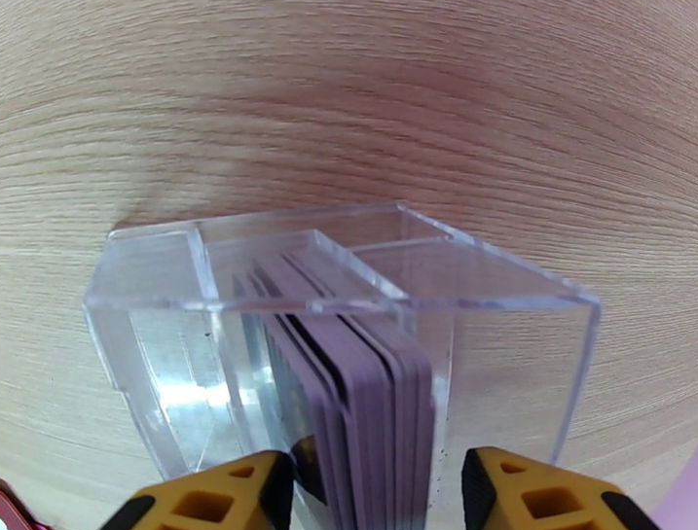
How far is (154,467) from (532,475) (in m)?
0.15

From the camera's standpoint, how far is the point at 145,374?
0.426ft

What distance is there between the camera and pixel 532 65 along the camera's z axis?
0.342 ft

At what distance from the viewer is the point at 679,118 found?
0.364 ft

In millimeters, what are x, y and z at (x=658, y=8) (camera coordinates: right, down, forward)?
(117, -100, 95)

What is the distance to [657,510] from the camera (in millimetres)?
228

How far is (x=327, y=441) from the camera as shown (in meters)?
0.07

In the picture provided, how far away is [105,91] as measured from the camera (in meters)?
0.10

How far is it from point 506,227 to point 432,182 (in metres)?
0.03

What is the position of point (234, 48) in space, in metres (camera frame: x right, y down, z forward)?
(-0.032, -0.059, 0.097)

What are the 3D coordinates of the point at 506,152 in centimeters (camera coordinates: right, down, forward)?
(4.7, -3.4, 11.4)

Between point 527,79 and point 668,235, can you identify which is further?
point 668,235

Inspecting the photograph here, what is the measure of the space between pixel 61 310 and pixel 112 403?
0.04 meters

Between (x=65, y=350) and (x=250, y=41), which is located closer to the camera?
(x=250, y=41)

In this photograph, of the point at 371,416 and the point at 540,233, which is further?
the point at 540,233

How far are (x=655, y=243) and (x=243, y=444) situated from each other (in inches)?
7.16

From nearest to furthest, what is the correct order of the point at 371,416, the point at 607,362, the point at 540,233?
the point at 371,416 → the point at 540,233 → the point at 607,362

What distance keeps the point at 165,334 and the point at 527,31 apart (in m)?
0.15

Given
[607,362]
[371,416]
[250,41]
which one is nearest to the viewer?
[371,416]

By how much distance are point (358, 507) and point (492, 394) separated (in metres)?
0.09

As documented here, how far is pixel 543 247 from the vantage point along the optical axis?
12.6 cm

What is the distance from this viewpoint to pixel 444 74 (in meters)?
0.10

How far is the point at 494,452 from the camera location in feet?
0.27
